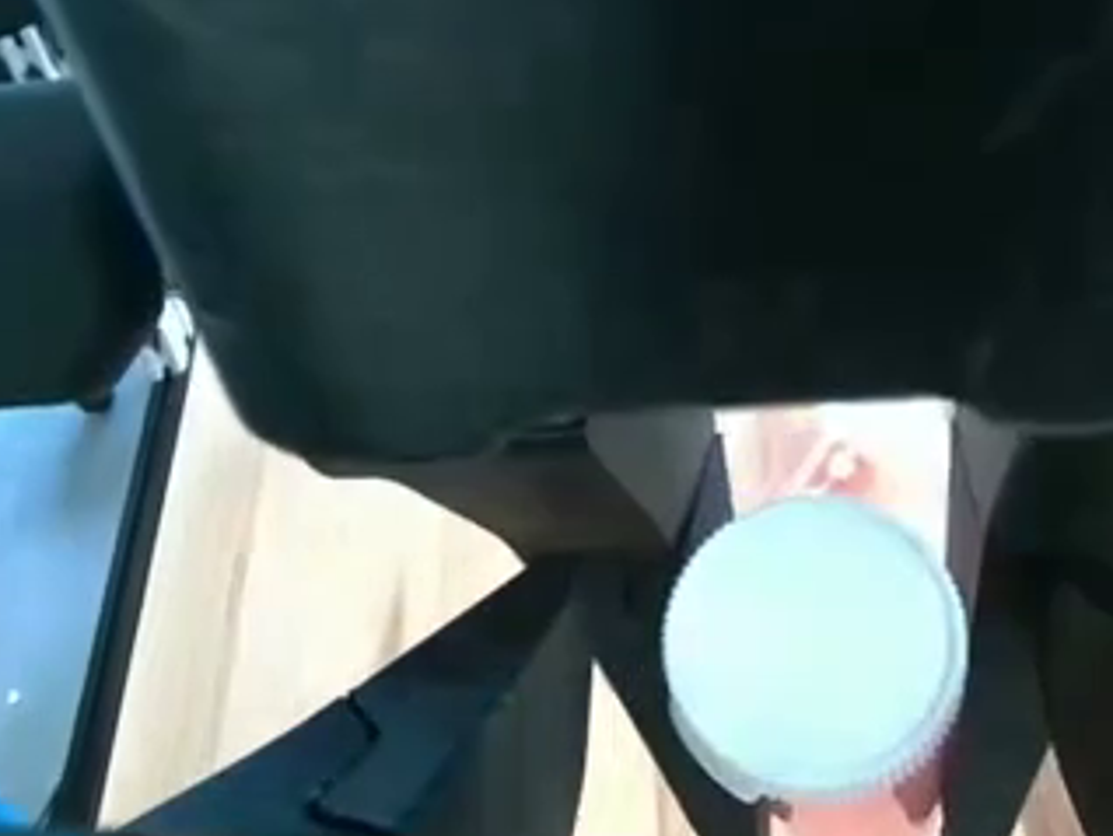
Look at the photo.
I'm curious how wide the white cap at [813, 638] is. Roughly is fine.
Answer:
Roughly 1 inch.
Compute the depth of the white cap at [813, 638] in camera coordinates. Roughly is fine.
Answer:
Roughly 4 inches.
